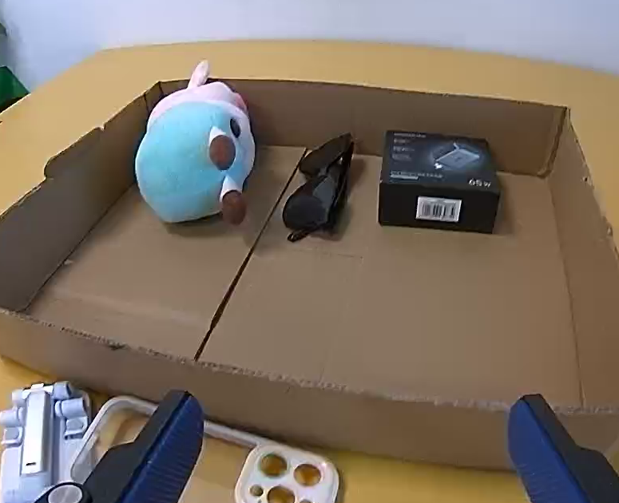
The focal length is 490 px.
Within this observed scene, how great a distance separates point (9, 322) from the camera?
253mm

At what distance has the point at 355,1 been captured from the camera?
34.26 inches

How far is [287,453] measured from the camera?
25.0 cm

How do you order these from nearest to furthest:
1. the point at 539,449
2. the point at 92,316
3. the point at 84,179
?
the point at 539,449 < the point at 92,316 < the point at 84,179

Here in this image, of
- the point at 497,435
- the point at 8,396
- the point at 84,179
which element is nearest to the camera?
the point at 497,435

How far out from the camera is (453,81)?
28.48 inches

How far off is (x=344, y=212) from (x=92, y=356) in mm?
257

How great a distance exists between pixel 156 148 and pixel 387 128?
0.767ft

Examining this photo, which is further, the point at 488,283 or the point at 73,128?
the point at 73,128

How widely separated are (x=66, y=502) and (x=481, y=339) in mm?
291

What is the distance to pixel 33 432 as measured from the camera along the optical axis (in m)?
0.251

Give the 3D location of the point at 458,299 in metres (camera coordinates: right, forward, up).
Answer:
(0.108, 0.345, -0.035)

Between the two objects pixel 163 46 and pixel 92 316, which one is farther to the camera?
pixel 163 46

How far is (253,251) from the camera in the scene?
0.401 m

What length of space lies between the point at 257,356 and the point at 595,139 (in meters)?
0.527

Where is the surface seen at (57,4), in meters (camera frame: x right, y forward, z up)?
(-0.632, 0.985, 0.605)

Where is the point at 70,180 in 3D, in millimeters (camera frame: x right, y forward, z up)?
(-216, 403, 65)

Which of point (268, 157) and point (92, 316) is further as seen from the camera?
point (268, 157)

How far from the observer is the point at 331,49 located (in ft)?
2.879

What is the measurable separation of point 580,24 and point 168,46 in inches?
33.77

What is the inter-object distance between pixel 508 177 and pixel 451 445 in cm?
33.1

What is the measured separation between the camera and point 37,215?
0.368 meters

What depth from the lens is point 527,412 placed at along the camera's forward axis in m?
0.100
